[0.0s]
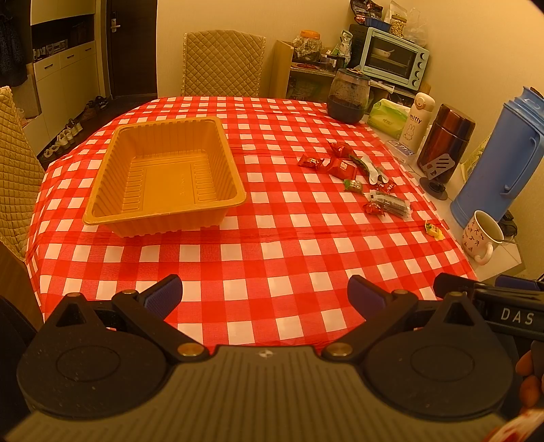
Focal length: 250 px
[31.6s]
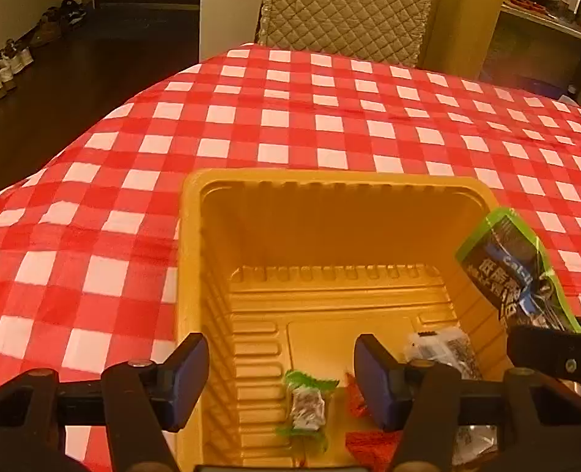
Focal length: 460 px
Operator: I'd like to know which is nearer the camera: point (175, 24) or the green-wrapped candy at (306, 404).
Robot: the green-wrapped candy at (306, 404)
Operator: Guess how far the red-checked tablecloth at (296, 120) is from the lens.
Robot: 17.8 inches
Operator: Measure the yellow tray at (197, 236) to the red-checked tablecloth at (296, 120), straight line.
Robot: 9.7 inches
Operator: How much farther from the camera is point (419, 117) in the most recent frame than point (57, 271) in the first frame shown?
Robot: 9.2 inches
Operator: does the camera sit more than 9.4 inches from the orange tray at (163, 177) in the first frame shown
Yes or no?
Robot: yes
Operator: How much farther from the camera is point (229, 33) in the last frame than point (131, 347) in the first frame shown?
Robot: 50.1 inches
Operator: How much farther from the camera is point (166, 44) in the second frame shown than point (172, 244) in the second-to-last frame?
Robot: 77.5 inches
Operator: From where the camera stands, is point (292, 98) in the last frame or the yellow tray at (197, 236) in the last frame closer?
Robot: the yellow tray at (197, 236) in the last frame
